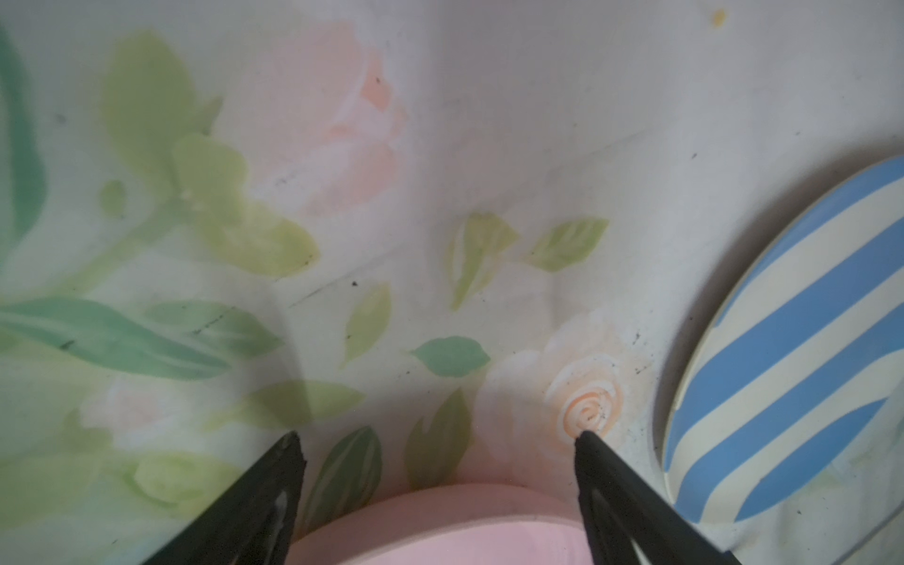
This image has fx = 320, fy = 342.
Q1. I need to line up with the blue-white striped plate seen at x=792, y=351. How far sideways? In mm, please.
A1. right by 185 mm

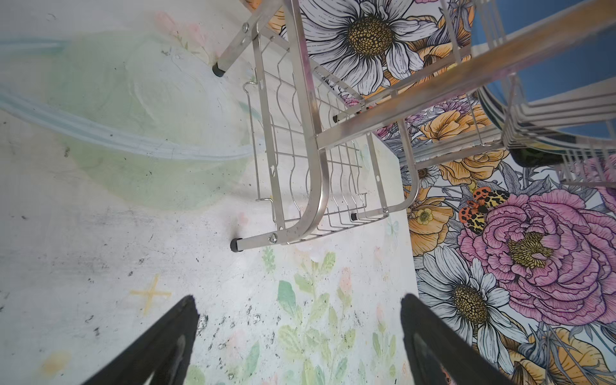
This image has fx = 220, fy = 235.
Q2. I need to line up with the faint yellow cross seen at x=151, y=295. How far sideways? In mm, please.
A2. left by 136 mm

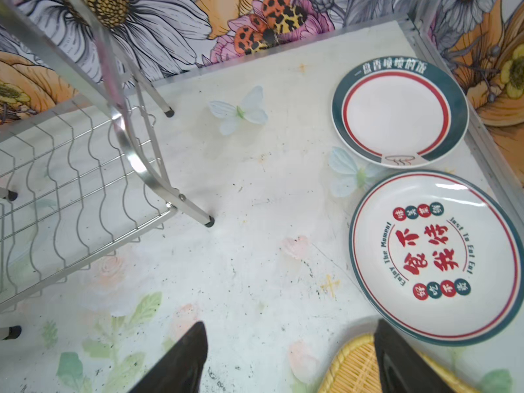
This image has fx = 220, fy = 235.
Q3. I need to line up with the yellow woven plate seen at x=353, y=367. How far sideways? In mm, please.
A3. right by 68 mm

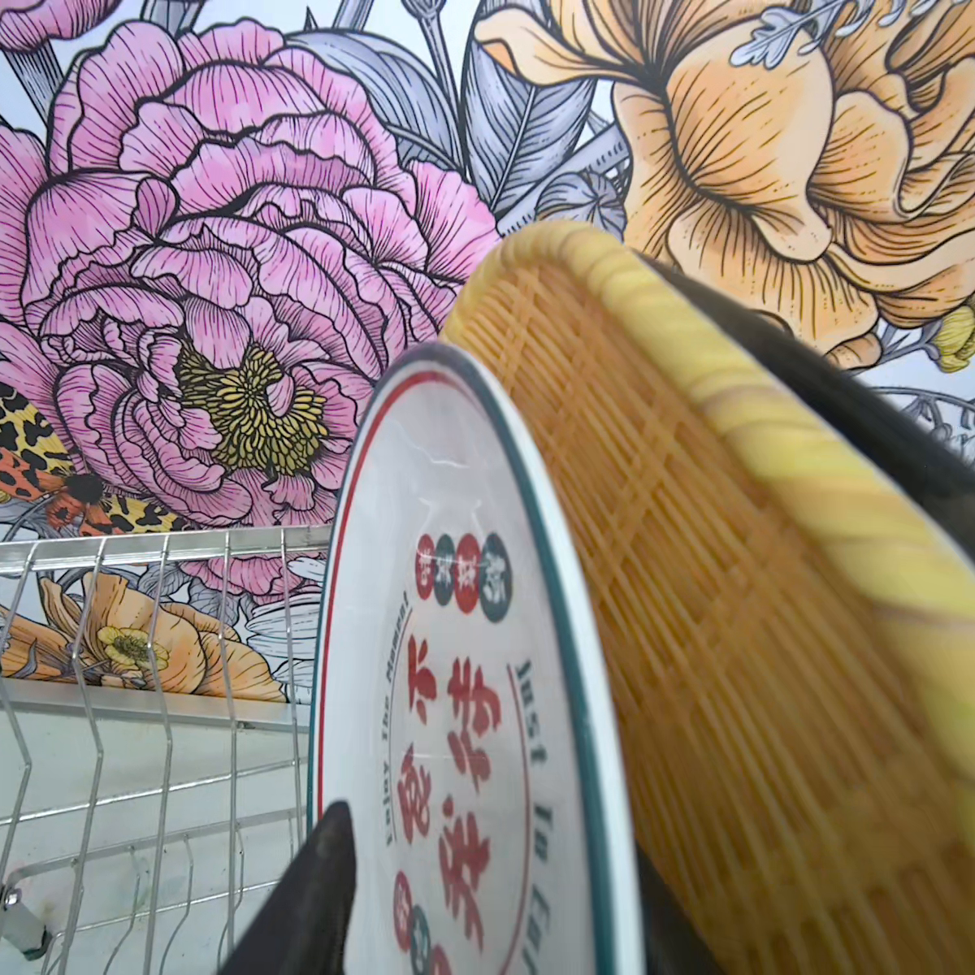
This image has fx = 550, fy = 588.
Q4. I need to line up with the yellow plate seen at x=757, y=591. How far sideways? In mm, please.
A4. right by 43 mm

